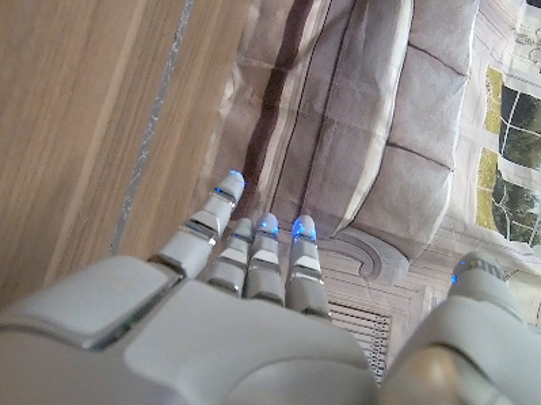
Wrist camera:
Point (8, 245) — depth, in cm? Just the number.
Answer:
17.0
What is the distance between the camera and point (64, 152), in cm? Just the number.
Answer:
19.5
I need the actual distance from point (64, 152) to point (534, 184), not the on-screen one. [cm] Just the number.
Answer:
84.8
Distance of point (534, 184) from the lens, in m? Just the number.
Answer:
0.637
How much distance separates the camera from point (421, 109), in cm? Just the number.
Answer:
55.9
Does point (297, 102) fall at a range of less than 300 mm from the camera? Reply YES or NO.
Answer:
NO
